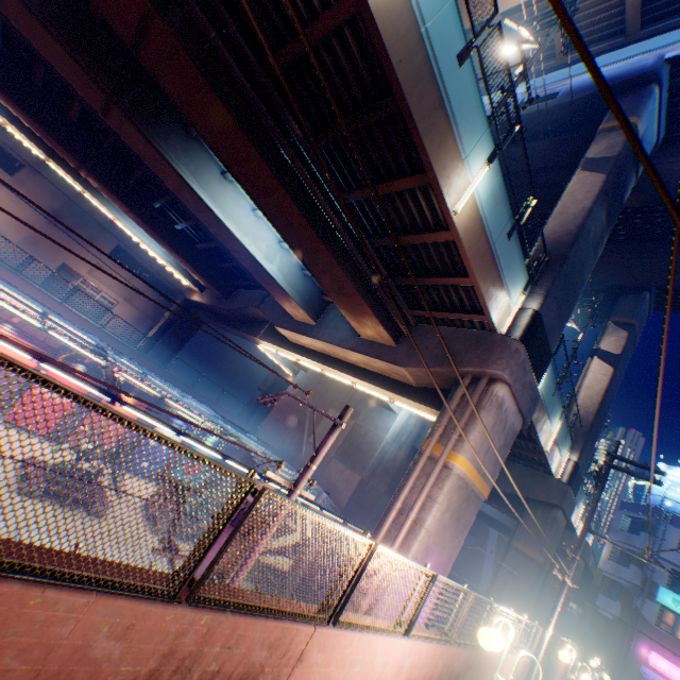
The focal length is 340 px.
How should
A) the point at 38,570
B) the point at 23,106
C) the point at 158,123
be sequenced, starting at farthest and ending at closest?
the point at 23,106, the point at 158,123, the point at 38,570

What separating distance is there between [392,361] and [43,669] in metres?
11.6

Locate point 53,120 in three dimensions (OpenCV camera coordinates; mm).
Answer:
(-15067, -11545, 17891)

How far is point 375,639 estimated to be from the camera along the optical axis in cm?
555

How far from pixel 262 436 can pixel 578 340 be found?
24682 millimetres

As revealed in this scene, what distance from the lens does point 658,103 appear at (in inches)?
639

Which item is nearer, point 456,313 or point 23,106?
point 456,313

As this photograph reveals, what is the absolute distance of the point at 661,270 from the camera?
22.0 metres

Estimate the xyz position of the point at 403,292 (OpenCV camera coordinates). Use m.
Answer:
(2.46, -1.84, 13.23)

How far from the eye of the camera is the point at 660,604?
27156mm

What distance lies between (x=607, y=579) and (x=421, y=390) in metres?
34.1

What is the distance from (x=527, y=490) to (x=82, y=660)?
22.9 meters

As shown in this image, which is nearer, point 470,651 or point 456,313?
point 470,651

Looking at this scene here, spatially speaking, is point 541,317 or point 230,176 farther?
point 230,176

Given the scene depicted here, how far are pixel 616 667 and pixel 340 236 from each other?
1539 inches

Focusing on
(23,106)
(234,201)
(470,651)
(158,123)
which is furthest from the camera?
(23,106)

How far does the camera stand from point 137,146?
1249 centimetres

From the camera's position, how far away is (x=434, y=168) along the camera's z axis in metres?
7.81

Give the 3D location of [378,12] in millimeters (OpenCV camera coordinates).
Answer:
(688, -5815, 6031)

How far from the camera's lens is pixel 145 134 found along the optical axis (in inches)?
450

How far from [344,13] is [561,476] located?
2383cm

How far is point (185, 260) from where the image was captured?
76.8 feet

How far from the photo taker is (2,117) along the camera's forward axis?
20.5 m
